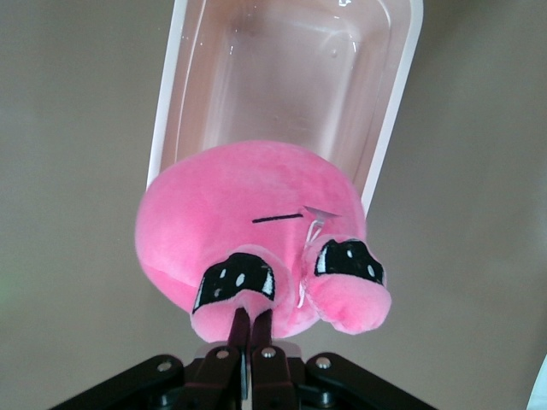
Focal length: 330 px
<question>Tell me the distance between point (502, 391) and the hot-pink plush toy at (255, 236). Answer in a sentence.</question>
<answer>The segment joining point (502, 391) and the hot-pink plush toy at (255, 236) has a length of 63.7 cm.</answer>
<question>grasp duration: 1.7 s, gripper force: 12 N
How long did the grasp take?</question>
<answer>1.7 s</answer>
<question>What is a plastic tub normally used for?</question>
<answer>It is used for holding or storing things.</answer>
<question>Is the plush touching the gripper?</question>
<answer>Yes, the plush is at the gripper's tips.</answer>
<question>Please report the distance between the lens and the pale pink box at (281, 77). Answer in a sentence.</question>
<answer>In camera coordinates, the pale pink box at (281, 77) has a depth of 45.4 cm.</answer>
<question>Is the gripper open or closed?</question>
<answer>Nearly closed</answer>
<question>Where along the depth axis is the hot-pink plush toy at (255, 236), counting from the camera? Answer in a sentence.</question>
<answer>The range from the camera to the hot-pink plush toy at (255, 236) is 18.9 cm.</answer>
